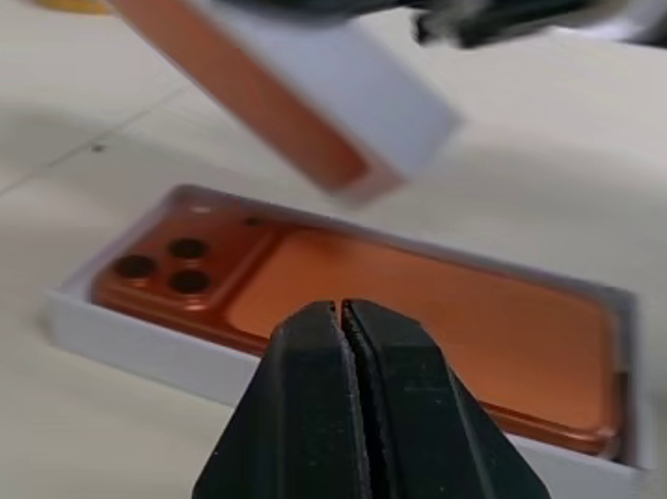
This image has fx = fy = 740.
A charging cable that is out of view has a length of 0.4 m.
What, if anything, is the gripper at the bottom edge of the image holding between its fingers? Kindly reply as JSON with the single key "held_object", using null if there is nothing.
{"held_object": null}

How far is the shallow white box located at 140,341 from me, looking through this camera?
About 0.223m

Estimate how far from the lens point 613,464 is.
About 0.193m

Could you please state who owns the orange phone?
The photo cannot show this.

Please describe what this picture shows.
An orange phone with a cluster of dark camera lenses lies in an open white box on a pale surface, with a dark gripper in the foreground and a blurred white and orange box part raised above.

Please tell me the depth of point 261,244 as seen from the camera.
About 0.254m

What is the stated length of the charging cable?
The stated length of the charging cable is 0.4 m.

In this picture, how far from the camera is point 436,138?
About 0.241m

